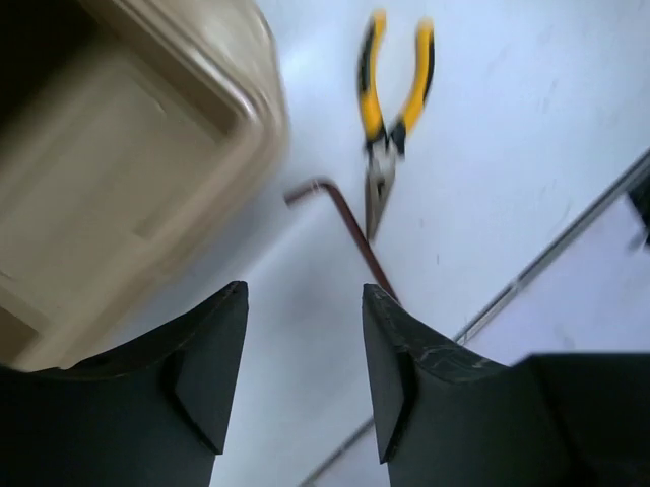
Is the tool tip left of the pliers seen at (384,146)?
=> Yes.
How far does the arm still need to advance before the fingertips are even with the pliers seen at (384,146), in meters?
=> Approximately 0.171 meters.
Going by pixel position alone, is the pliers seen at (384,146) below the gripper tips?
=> No.
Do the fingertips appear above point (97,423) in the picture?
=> Yes.
